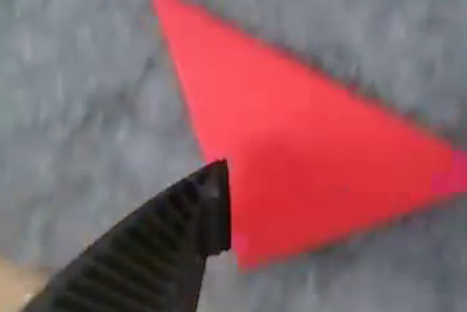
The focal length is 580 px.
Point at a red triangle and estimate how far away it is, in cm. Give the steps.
Position in the image: (326, 165)
Opposite edges: (235, 248), (327, 80)
Apparent size = √((327 - 235)² + (248 - 80)²) = 192 px
Physical size ≈ 4.9 cm
Distance from the camera = focal length × physical size / apparent size = 580 × 4.9 / 192 = 14.8 cm
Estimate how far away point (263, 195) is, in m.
0.147
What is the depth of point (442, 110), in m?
0.151
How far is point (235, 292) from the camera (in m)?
0.149
